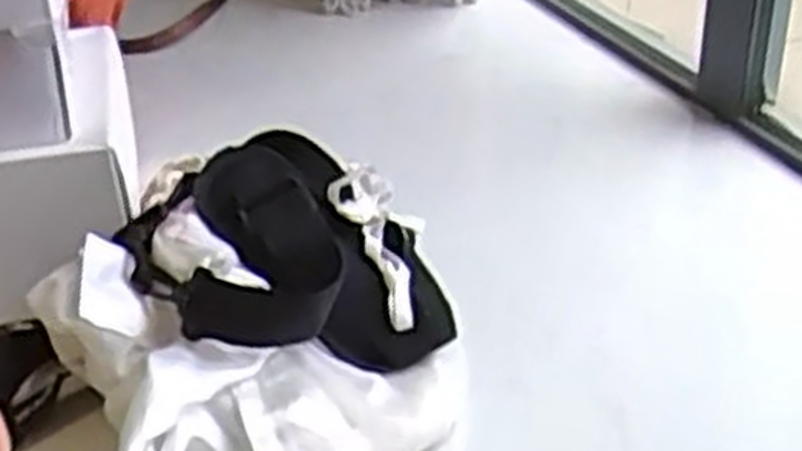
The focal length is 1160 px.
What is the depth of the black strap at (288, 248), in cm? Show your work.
Endpoints: (208, 158), (416, 365)
True span ≈ 19.0 cm
Span in pixels = √((416 - 208)² + (365 - 158)²) = 293 px
Depth = focal length · true span / span in pixels = 1160 · 19.0 / 293 = 75.2 cm
